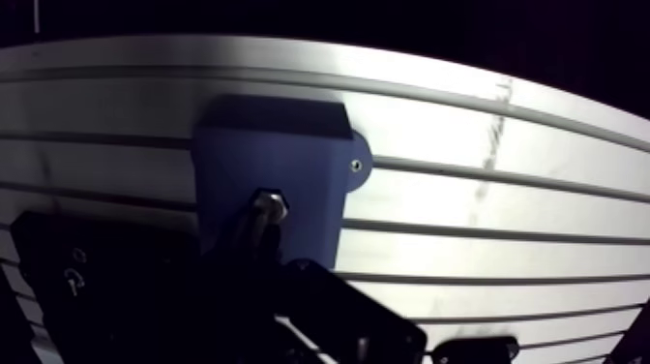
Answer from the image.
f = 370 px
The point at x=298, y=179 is 7 cm above the work surface.
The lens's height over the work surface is 23 cm.
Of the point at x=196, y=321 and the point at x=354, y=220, the point at x=196, y=321 is higher.
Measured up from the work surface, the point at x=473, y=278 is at 0 cm.
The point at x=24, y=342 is 2 cm above the work surface.
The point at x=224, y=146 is 7 cm above the work surface.
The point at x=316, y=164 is 7 cm above the work surface.
